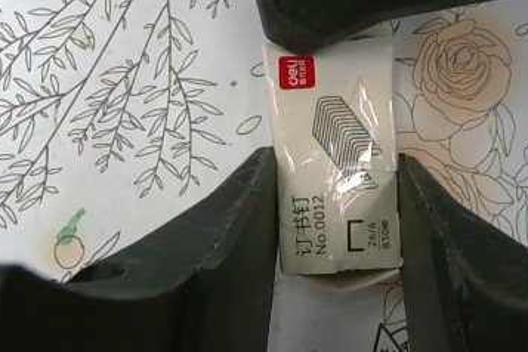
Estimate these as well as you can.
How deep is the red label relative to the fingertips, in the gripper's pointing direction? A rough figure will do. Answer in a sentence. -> Measured along the approach axis, the fingertips are short of the red label by 1 cm.
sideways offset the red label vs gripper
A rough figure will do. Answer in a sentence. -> To line the gripper up with the red label, it needs to move 1 cm left.
